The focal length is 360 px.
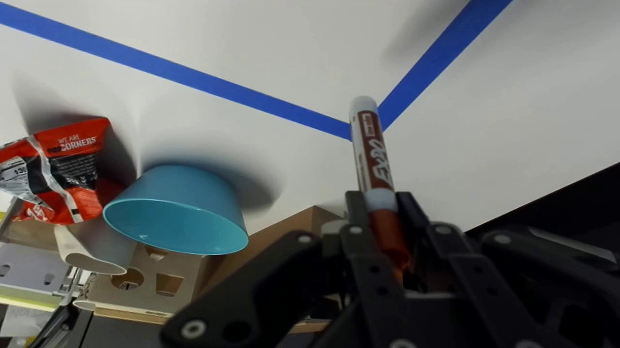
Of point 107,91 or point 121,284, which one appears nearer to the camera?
point 107,91

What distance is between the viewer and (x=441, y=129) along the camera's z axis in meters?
0.353

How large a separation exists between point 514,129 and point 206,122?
0.306 meters

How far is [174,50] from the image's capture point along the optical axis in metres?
0.290

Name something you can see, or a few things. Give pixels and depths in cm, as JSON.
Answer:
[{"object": "marker", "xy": [373, 152], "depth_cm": 18.5}]

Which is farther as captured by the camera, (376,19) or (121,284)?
(121,284)

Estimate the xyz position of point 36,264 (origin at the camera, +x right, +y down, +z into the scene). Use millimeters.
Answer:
(-383, 124, 495)

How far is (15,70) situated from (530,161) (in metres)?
0.516

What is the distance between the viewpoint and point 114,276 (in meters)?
0.553

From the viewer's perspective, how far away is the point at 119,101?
352 millimetres

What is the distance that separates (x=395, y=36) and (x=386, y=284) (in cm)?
22.2

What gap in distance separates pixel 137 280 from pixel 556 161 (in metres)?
0.596

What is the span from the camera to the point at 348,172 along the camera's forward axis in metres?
0.434

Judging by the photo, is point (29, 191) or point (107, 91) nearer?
point (107, 91)

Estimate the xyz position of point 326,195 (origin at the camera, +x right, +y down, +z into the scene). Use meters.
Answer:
(0.020, 0.027, 0.490)

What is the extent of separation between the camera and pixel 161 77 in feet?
1.046

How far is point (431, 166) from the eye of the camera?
0.409 metres

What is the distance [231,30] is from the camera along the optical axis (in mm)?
271
